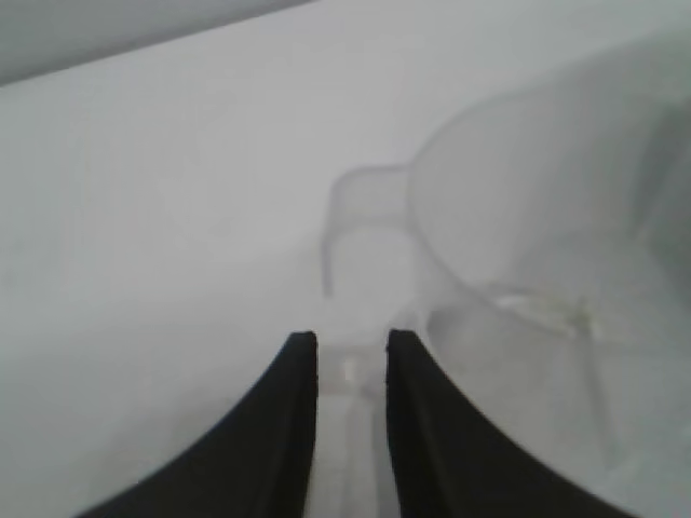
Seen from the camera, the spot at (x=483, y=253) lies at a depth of 20.0 centimeters.
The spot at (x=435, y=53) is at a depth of 30.0 centimeters.
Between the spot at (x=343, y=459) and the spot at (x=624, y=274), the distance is 11.3 centimeters.
